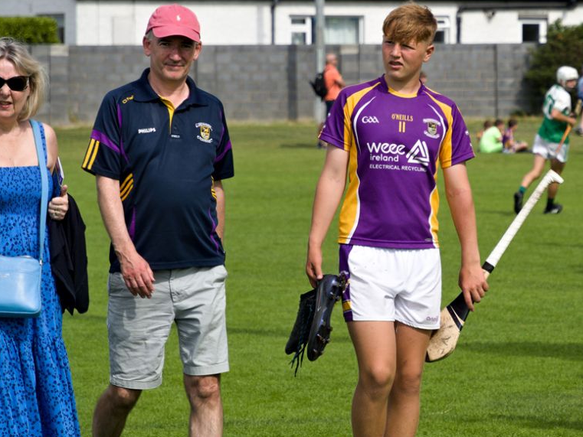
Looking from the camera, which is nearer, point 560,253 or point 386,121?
point 386,121

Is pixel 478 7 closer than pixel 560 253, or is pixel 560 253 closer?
pixel 560 253

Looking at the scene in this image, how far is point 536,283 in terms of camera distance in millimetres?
13520

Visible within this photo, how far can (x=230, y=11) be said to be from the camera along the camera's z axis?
4502cm

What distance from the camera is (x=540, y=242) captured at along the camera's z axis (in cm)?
1667

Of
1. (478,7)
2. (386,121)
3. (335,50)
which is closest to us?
(386,121)

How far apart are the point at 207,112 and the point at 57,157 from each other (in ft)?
2.12

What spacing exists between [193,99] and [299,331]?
1.11 metres

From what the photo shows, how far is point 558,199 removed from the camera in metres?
21.6

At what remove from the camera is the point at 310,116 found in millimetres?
40727

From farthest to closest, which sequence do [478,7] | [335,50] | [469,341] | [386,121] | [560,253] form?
[478,7], [335,50], [560,253], [469,341], [386,121]

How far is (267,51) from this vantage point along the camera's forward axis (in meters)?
39.9

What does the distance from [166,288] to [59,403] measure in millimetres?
646

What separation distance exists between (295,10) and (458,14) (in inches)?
219

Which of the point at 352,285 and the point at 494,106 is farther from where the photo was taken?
the point at 494,106

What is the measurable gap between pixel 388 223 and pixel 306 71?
34.5 metres

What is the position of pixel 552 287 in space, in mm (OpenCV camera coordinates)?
(2414, 638, 13273)

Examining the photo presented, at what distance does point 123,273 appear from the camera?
5823 mm

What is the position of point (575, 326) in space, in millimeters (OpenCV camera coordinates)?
(2230, 849, 11264)

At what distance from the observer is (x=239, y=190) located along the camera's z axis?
2286 centimetres

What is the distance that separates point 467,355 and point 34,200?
4.98 meters

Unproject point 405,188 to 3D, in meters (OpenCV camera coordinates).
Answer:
(0.48, -0.12, 6.01)

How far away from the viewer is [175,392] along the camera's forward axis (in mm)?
8992
